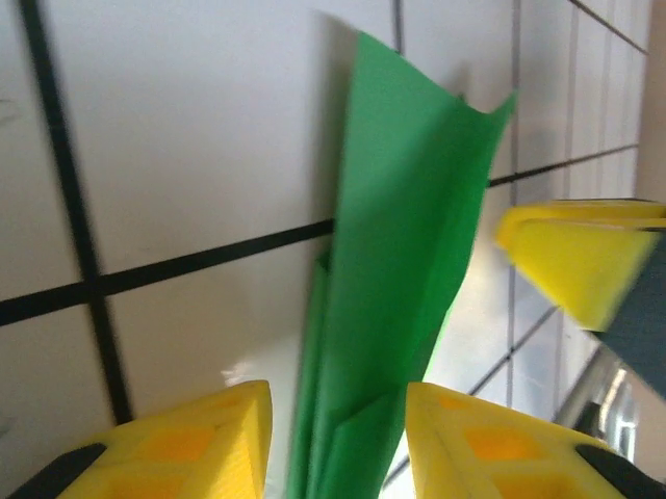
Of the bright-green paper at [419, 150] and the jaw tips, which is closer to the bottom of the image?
The jaw tips.

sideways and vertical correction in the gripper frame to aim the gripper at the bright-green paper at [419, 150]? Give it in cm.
Right 2.7cm and up 4.3cm.

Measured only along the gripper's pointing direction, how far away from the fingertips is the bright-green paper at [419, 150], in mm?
Around 64mm.

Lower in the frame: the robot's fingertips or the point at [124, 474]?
The point at [124, 474].

